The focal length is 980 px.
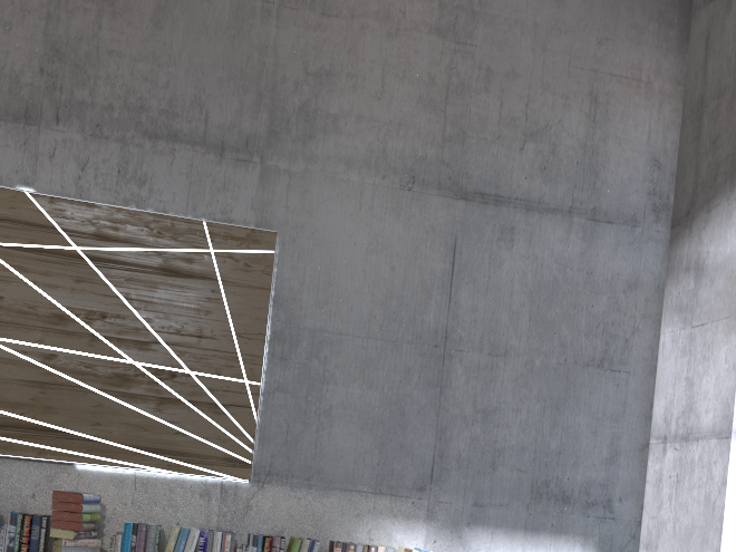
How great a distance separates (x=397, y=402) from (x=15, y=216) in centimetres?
247

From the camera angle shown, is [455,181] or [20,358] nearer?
[20,358]

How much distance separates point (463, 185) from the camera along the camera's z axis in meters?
6.39

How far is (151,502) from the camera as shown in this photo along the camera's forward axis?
5633mm

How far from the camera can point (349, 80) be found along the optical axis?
636 cm

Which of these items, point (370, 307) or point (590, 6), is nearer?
point (370, 307)

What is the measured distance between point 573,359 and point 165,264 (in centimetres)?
262

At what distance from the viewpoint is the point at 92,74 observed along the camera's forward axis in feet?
19.9

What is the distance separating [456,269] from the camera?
20.6 feet

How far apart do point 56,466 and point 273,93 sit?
2.59 metres

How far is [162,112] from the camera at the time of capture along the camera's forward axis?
609 cm

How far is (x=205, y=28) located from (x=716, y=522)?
4564 mm

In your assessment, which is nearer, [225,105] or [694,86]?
[694,86]

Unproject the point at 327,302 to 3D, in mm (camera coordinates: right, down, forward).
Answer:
(-249, 167, 6071)

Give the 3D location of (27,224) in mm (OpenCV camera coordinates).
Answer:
(-1942, -281, 5740)

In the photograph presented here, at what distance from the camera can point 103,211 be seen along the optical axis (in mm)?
5869

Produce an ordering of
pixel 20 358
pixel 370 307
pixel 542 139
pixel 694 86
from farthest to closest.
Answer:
pixel 542 139 > pixel 370 307 > pixel 20 358 > pixel 694 86

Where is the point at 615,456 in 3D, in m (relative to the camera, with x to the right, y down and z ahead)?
(1.61, 1.16, 6.26)

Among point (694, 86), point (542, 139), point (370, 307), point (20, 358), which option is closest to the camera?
point (694, 86)

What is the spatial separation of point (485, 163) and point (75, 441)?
306 centimetres

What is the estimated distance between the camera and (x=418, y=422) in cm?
604

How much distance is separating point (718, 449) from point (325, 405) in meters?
3.41

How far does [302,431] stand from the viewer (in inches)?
232
